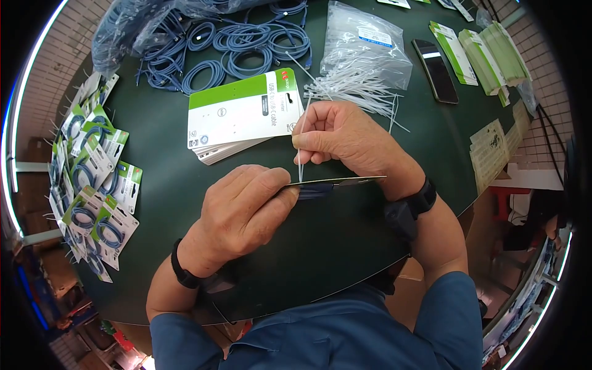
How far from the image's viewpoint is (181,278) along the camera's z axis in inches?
8.00

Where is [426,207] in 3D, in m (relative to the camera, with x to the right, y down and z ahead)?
(0.177, 0.032, 0.198)

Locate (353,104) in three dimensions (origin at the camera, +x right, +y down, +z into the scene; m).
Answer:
(0.076, -0.093, 0.204)

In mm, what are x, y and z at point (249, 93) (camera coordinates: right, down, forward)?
(-61, -136, 261)

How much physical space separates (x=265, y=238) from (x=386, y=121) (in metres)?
0.267

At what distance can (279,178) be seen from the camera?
0.165 m

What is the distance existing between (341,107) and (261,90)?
5.02 inches

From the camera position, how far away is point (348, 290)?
1.107 ft

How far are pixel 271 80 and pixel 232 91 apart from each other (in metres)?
0.063

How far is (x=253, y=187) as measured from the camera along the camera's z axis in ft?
0.508

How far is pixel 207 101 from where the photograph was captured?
0.864 ft

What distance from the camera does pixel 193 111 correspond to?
266 mm

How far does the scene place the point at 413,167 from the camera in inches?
7.35

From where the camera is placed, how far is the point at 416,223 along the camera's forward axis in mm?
206

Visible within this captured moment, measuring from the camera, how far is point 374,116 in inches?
10.94

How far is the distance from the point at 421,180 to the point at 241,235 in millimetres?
212

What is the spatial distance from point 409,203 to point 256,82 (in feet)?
0.919

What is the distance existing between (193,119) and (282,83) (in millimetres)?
151
